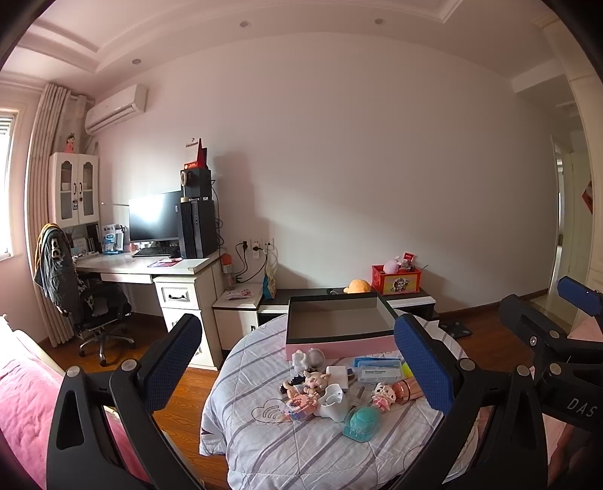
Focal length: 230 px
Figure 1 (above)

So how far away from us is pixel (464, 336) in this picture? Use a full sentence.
The estimated depth of pixel (464, 336) from the camera is 1.41 meters.
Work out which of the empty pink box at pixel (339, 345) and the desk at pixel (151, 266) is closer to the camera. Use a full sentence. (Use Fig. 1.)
When the empty pink box at pixel (339, 345) and the desk at pixel (151, 266) are compared by distance to the camera, the closer is the empty pink box.
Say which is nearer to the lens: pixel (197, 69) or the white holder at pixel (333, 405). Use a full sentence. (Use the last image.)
Weighing pixel (197, 69) against the white holder at pixel (333, 405) for camera distance, the nearer is the white holder at pixel (333, 405).
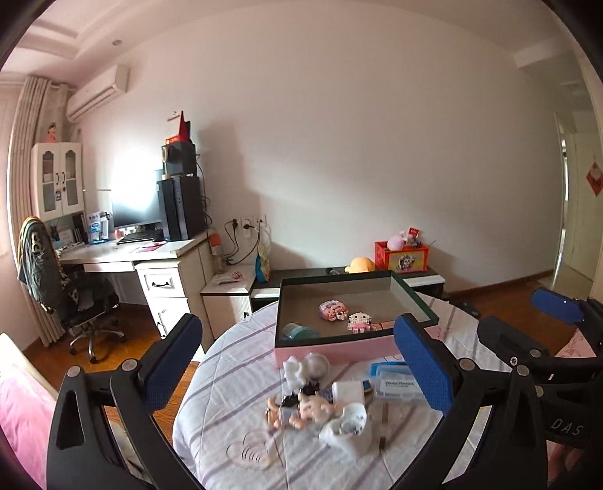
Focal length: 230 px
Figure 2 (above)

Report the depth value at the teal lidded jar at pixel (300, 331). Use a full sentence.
Judging by eye, the teal lidded jar at pixel (300, 331) is 0.35 meters from the camera.
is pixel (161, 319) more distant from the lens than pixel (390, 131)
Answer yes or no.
No.
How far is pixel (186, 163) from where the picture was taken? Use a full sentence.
Relative to the camera, pixel (186, 163) sits at a depth of 1.21 meters.
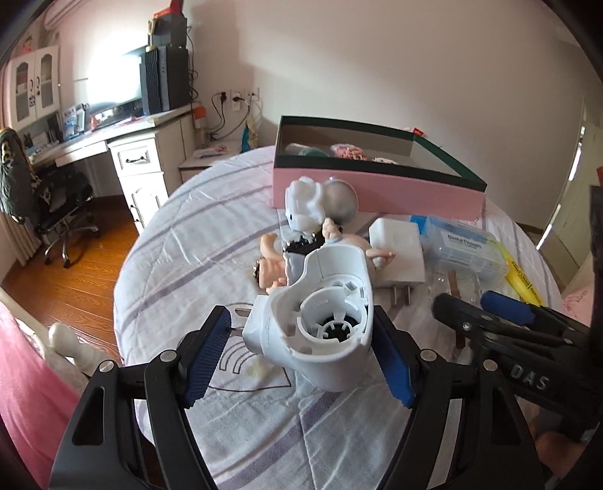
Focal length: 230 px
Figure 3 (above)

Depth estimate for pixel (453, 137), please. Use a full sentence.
The range from the camera to pixel (453, 137) is 1.23 meters.
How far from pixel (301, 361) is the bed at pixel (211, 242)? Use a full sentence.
As the crow flies, the bed at pixel (211, 242) to pixel (301, 361) is 0.14 meters.
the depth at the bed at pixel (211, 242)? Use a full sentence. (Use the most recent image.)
The bed at pixel (211, 242) has a depth from the camera of 0.19 meters.
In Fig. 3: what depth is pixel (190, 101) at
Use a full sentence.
The z-distance from the camera to pixel (190, 101) is 1.07 meters.
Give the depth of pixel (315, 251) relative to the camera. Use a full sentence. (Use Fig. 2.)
From the lens, pixel (315, 251) is about 1.56 meters away.
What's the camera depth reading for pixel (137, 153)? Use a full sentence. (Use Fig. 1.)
From the lens, pixel (137, 153) is about 1.60 meters away.
